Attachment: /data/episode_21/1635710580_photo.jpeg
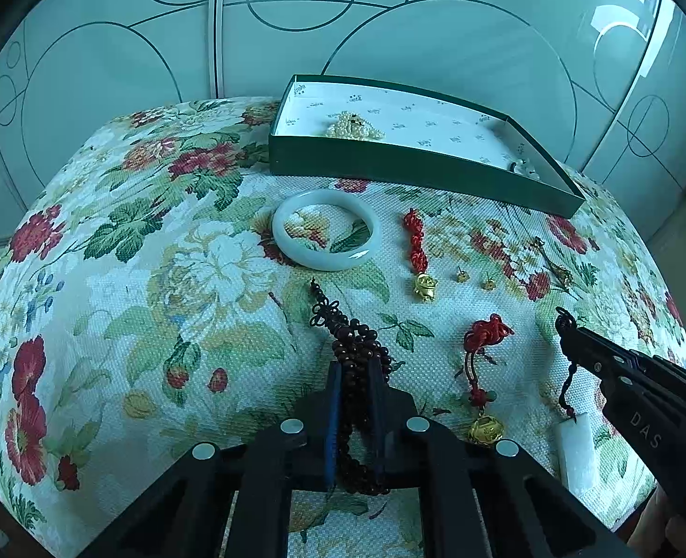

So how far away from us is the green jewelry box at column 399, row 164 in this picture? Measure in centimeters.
21.5

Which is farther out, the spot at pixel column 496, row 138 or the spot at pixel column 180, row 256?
spot at pixel column 496, row 138

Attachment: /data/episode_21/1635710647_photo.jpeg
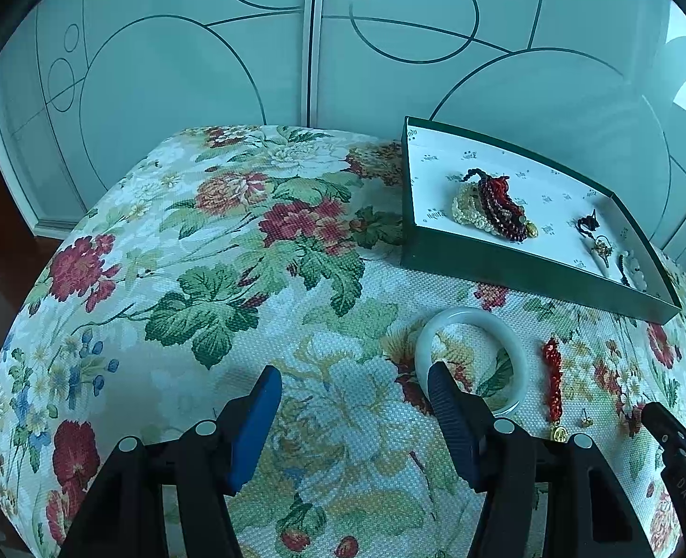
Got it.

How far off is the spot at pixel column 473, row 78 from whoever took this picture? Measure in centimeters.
26.7

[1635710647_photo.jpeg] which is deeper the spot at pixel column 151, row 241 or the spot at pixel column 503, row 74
spot at pixel column 503, row 74

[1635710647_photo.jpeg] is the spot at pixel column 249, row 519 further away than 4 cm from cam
Yes

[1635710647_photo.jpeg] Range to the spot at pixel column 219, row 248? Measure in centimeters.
18.8

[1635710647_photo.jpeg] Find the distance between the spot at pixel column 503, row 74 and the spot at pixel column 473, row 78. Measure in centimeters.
4.1

